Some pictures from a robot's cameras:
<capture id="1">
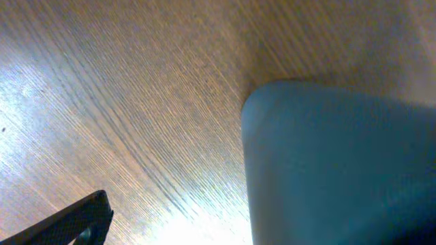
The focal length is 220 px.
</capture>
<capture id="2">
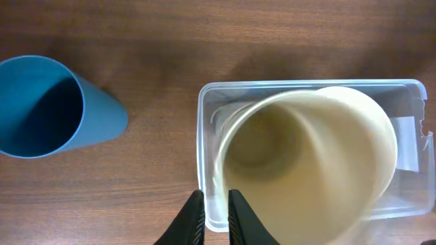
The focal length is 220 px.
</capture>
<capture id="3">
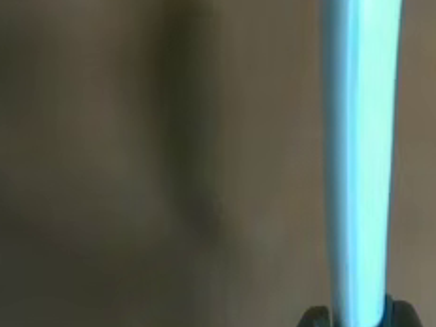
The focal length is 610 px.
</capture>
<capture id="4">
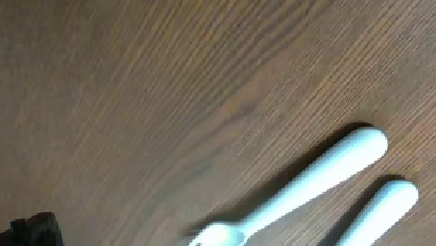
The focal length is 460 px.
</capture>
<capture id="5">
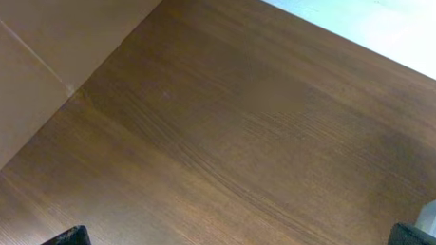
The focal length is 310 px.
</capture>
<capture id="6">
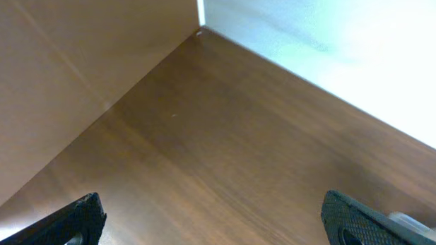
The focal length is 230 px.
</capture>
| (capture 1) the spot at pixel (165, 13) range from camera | 7 inches. |
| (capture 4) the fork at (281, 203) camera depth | 11 inches. |
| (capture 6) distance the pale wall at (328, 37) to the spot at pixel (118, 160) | 23 inches. |
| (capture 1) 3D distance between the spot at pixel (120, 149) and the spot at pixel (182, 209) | 4 inches. |
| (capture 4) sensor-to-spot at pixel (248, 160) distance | 11 inches. |
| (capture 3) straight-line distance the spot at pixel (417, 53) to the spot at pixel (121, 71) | 3 inches. |
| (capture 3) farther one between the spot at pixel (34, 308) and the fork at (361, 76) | The spot at pixel (34, 308). |
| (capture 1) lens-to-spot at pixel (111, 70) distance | 8 inches. |
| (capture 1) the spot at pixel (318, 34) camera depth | 7 inches. |
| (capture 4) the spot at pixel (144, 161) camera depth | 11 inches. |
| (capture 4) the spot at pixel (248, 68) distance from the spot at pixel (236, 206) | 4 inches. |
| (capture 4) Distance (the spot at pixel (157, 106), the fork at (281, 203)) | 3 inches. |
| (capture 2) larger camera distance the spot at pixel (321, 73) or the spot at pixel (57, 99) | The spot at pixel (321, 73). |
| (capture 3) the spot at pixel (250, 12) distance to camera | 5 inches. |
